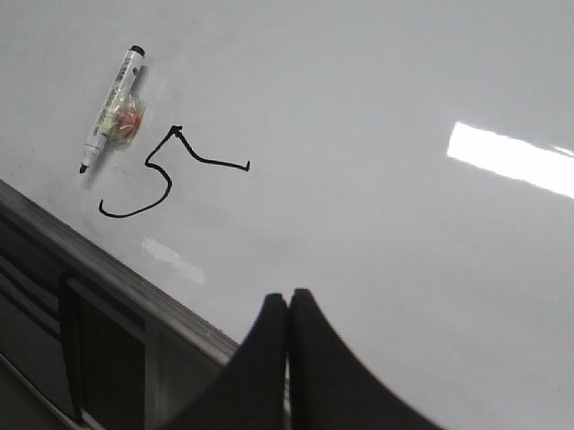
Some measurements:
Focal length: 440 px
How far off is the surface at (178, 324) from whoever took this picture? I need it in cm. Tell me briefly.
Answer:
It's roughly 33.5 centimeters from the lens.
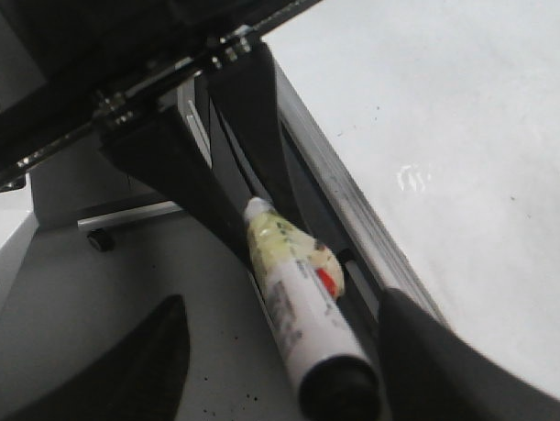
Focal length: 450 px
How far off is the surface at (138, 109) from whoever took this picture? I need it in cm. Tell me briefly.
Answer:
It's roughly 13.4 centimeters from the lens.
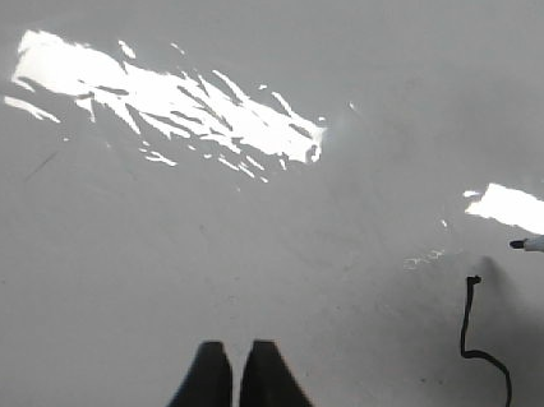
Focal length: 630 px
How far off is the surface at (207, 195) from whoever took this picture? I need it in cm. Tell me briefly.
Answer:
It's roughly 27.7 centimeters from the lens.
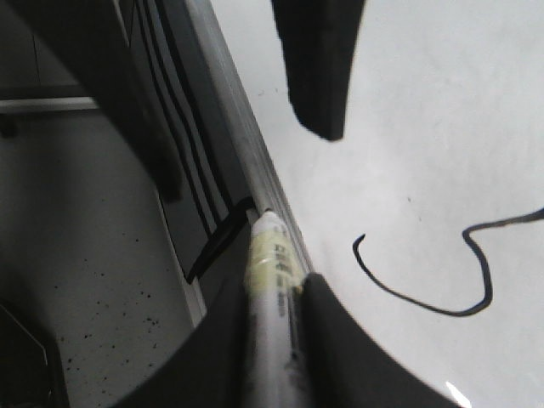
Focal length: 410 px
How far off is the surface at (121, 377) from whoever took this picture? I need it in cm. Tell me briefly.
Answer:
It's roughly 95.7 centimeters from the lens.
